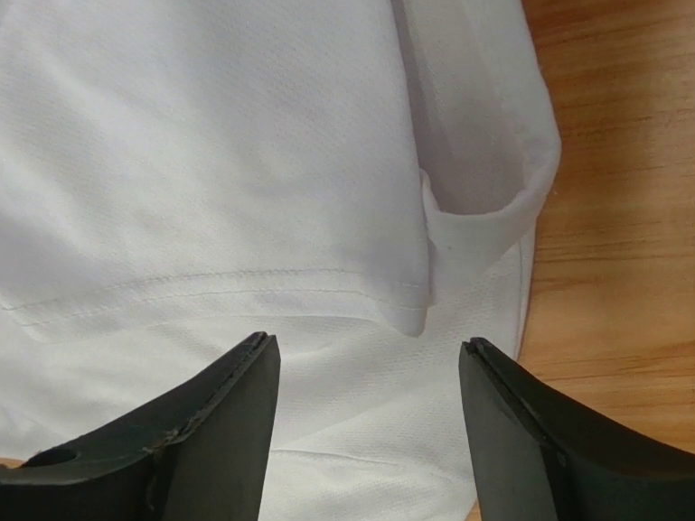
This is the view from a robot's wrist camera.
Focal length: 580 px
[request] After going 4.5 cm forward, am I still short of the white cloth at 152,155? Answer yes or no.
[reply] Yes
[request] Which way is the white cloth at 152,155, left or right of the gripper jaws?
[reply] left
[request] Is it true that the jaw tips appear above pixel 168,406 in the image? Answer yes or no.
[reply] Yes
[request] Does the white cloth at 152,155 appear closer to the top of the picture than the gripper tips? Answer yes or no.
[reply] Yes
